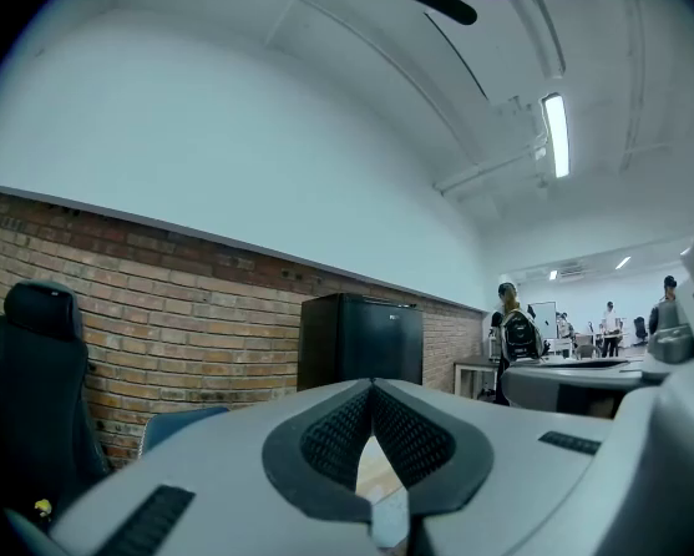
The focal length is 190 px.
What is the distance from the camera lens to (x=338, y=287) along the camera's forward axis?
1122mm

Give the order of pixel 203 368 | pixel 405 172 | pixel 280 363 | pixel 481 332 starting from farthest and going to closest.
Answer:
pixel 481 332, pixel 405 172, pixel 280 363, pixel 203 368

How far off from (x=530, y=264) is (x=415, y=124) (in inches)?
105.89

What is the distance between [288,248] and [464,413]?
0.871 meters

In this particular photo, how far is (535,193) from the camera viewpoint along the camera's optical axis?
1.846 meters

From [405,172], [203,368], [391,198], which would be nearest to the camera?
[203,368]

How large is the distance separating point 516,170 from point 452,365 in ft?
8.347

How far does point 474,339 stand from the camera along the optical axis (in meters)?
2.305

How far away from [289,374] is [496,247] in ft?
11.694

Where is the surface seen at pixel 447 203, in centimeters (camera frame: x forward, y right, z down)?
(214.0, 127.8, -97.4)

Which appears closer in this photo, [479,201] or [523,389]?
[523,389]

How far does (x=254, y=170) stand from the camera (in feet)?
2.619

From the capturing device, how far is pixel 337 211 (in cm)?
105.3

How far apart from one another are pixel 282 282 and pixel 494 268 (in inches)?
131.78

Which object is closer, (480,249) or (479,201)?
(479,201)

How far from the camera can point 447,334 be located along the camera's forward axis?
6.008ft

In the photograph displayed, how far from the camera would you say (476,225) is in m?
2.857

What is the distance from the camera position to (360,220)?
115.6cm

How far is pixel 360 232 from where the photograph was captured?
113.6 cm

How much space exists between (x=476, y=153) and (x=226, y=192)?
2.677 metres

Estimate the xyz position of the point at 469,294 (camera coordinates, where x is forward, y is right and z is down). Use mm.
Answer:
(2067, 1522, 205)

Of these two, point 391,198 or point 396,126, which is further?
point 396,126

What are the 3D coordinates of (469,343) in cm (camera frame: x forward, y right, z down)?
(217.8, 165.6, 89.9)
